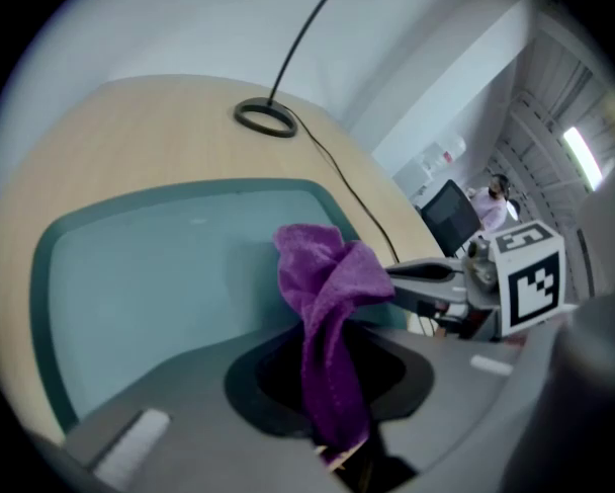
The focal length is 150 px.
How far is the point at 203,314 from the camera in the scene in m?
0.09

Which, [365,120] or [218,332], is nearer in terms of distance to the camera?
[218,332]

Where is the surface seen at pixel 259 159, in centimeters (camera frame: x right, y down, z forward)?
(-7.0, -12.6, 19.7)

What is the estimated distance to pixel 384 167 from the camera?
993 millimetres

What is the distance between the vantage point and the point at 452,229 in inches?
31.96

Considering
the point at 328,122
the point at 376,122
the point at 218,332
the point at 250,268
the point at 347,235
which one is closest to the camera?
the point at 218,332

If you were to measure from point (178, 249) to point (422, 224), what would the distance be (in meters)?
0.56

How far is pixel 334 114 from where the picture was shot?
674 mm

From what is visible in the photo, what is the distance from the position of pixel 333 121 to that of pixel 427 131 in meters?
0.81

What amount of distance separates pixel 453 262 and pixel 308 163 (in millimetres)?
265

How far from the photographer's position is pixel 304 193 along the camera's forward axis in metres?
0.20

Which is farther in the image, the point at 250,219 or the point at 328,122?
the point at 328,122

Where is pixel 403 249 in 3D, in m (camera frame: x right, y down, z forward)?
(0.185, 0.006, 0.263)

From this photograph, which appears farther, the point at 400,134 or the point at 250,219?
the point at 400,134

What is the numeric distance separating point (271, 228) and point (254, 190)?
2.06 inches

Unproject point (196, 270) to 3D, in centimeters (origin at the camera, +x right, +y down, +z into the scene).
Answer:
(-8.4, 1.8, 10.1)

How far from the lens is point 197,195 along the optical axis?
0.413 ft

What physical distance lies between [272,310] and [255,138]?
0.27 meters

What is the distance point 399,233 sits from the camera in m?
0.28

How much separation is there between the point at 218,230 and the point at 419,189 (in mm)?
1600

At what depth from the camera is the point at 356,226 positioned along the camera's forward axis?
0.739ft

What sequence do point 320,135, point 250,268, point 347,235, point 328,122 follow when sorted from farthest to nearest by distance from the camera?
point 328,122, point 320,135, point 347,235, point 250,268

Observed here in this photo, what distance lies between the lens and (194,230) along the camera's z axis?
113 mm
